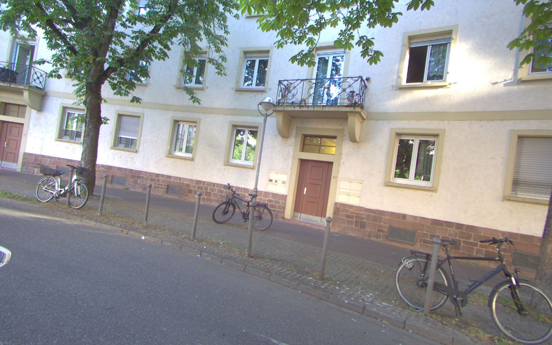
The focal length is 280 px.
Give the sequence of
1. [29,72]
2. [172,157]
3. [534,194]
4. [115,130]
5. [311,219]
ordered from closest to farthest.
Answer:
[534,194] → [311,219] → [172,157] → [115,130] → [29,72]

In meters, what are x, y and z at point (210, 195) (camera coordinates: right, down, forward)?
(-2.79, 0.61, 11.90)

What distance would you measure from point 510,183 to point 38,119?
62.9ft

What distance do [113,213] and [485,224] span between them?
397 inches

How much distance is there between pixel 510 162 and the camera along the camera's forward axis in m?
7.38

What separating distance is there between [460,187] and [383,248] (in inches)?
106

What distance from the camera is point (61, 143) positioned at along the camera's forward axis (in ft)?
45.3

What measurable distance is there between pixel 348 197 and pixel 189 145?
304 inches

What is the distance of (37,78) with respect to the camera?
1388cm

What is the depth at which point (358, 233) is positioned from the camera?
9.25 metres

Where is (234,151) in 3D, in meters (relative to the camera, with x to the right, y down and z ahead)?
(-1.84, -1.18, 12.17)

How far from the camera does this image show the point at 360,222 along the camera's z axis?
30.4ft

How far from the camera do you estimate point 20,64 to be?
1487 centimetres

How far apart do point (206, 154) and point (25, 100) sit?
915cm

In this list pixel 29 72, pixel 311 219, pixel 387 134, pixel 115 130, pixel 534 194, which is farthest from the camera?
pixel 29 72

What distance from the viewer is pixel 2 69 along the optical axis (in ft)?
45.9

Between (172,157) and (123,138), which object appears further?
(123,138)

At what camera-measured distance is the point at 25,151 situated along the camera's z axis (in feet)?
45.8

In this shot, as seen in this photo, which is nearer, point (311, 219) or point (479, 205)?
point (479, 205)

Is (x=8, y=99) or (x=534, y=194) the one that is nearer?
(x=534, y=194)

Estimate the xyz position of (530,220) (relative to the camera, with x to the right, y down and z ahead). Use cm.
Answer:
(631, 96, 705)

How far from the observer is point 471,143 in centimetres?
790

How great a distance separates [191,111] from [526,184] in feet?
38.7
